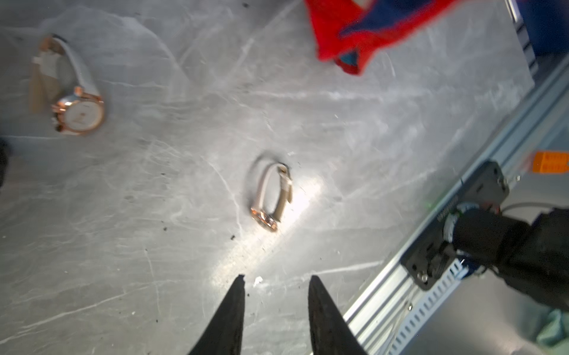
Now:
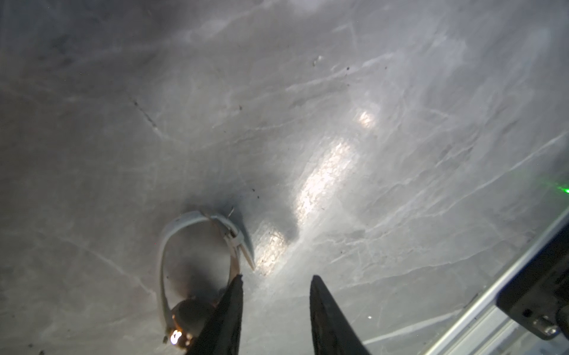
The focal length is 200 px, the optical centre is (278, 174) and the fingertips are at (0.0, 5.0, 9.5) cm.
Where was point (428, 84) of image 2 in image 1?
[373, 136]
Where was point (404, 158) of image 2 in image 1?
[362, 166]
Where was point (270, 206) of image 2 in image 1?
[303, 173]
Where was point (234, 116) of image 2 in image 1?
[299, 129]
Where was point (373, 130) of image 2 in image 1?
[351, 150]
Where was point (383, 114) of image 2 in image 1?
[356, 144]
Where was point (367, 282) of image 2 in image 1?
[339, 228]
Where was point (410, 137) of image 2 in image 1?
[365, 157]
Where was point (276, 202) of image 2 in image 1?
[306, 171]
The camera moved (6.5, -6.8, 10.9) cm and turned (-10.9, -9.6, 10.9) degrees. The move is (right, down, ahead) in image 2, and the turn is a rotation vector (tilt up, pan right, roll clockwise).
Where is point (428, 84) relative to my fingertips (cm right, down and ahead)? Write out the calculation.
Same point in image 1: (373, 136)
Lens distortion: small, but non-square pixels can throw off triangulation
Depth by eye: about 9.9 cm
Right of the camera: about 7.4 cm
Down from the camera: about -4.2 cm
From the fingertips = (right, down, depth) - fingertips = (7.4, -4.2, 9.9) - (0.0, 5.0, 9.5) = (7.4, -9.2, 0.4) cm
Between the fingers? no
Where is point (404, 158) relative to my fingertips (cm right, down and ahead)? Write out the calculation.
Same point in image 1: (362, 166)
Lens distortion: small
Corrected for the turn = (362, 166) rotated by (10.9, 9.6, -10.9) degrees = (401, 103)
Disparity in y = 103 - 158 = -55 px
Pixels from centre = 103 - 174 = -71 px
Depth = (focal length * move down - pixels from centre * move ahead) / disparity = (200 * (-6.8) - (-71) * 10.9) / (-55) = (-1360 - (-773.9)) / (-55) = -586.1 / (-55) = 10.7 cm
Right of the camera = (x - centre x) * depth / focal length = (404 - 278) * 10.7 / 200 = 6.7 cm
Down from the camera = (y - centre y) * depth / focal length = (158 - 174) * 10.7 / 200 = -0.9 cm
From the fingertips = (right, down, depth) - fingertips = (6.7, -0.9, 10.7) - (0.0, 5.0, 9.5) = (6.7, -5.9, 1.2) cm
Between the fingers? no
